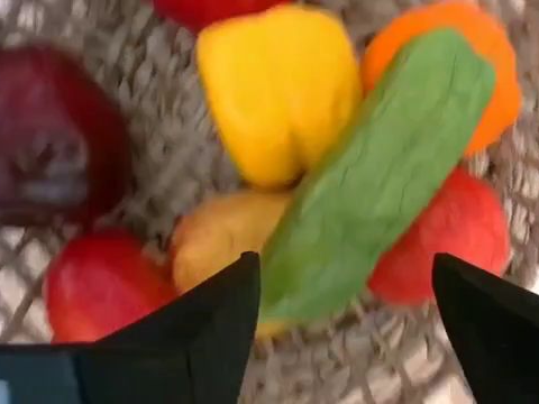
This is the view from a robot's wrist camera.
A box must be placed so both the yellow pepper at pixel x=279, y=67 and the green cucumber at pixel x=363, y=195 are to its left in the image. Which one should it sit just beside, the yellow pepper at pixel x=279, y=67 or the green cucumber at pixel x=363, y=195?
The green cucumber.

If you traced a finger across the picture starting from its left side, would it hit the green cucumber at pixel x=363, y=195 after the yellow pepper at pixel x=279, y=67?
Yes.

